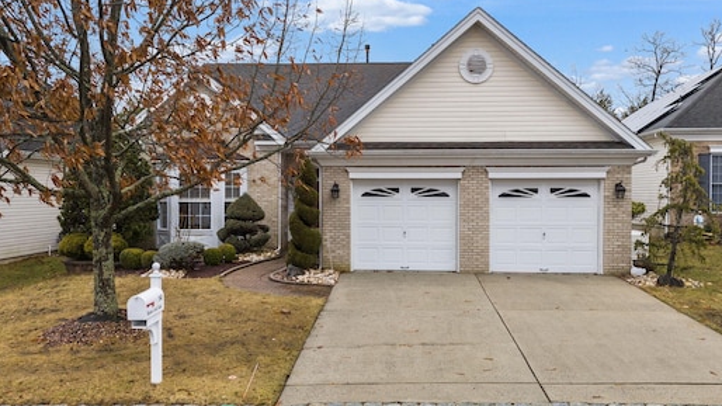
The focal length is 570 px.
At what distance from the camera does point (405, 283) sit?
11833 mm

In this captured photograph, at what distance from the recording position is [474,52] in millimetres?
13258

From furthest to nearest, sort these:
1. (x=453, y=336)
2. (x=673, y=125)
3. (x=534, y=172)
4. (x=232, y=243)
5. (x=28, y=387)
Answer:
(x=673, y=125) > (x=232, y=243) > (x=534, y=172) > (x=453, y=336) > (x=28, y=387)

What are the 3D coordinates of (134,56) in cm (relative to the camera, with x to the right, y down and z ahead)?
(-226, -146, 557)

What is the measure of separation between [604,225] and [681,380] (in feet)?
23.2

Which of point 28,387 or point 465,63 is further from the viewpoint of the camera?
point 465,63

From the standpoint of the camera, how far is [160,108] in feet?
24.9

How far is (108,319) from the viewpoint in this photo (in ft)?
26.3

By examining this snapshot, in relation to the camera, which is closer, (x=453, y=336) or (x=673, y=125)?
(x=453, y=336)

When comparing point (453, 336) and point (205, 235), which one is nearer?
point (453, 336)

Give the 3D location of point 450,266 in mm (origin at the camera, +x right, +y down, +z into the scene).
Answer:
(2071, 1465, 13193)

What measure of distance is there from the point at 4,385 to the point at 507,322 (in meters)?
6.57

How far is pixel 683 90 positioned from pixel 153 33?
24490 mm

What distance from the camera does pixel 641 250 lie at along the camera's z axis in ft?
44.1

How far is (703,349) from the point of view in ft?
24.0

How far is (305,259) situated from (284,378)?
21.5ft

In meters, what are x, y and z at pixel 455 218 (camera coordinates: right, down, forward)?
(2.20, 0.35, 13.14)

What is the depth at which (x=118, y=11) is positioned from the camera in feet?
23.1

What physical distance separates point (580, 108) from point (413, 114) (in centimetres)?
381

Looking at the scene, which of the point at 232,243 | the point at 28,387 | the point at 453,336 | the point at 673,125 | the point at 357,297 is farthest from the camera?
the point at 673,125

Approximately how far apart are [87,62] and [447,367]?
5.53 m

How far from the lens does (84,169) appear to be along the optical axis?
834 centimetres

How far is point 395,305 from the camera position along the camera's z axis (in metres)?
9.79
